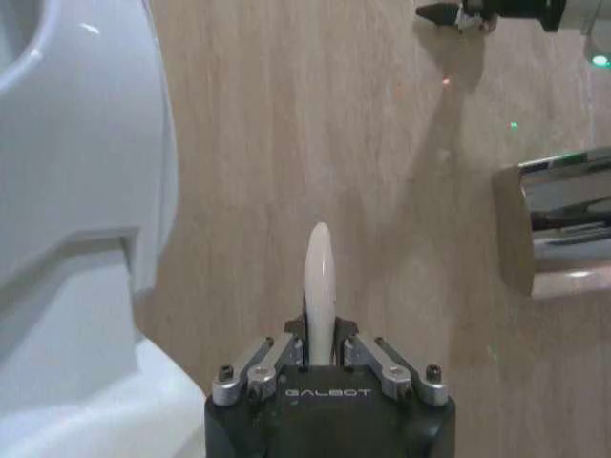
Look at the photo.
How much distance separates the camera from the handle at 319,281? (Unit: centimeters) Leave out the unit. 19.0
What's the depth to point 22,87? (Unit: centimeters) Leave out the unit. 15.7
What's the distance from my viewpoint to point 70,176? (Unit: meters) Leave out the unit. 0.186
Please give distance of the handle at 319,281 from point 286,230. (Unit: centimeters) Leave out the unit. 35.1
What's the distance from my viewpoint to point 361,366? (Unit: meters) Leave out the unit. 0.139
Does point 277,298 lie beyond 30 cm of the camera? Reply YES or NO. YES
